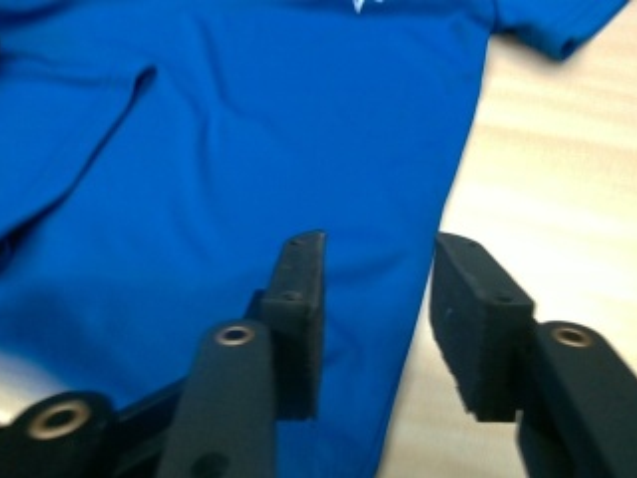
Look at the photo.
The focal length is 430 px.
measured depth of the shirt located at (383, 146) = 8.2 inches
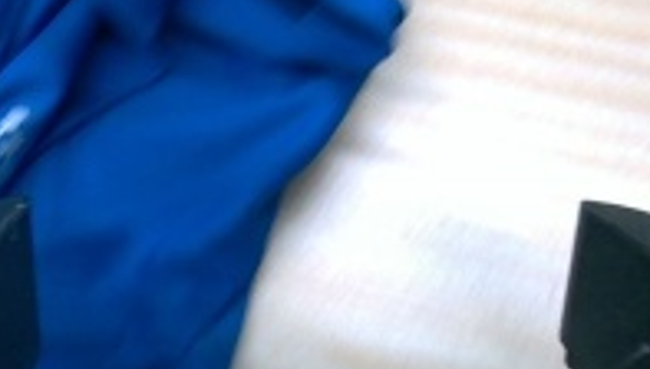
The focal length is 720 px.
measured depth of the spot at (486, 11) = 6.6 inches
